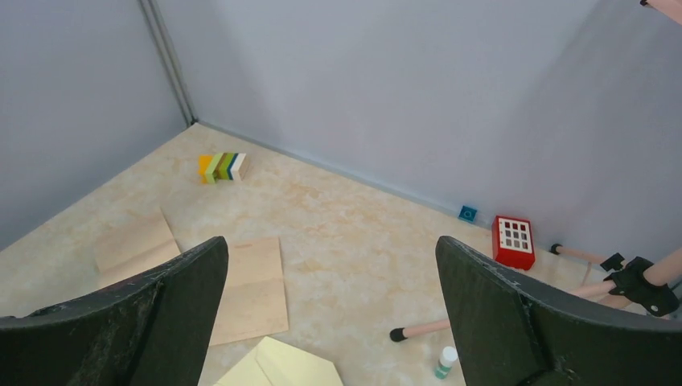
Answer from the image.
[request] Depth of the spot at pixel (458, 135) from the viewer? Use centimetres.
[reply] 65.2 cm
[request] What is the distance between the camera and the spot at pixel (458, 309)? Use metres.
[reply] 0.123 m
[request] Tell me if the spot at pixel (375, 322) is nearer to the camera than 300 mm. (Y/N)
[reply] N
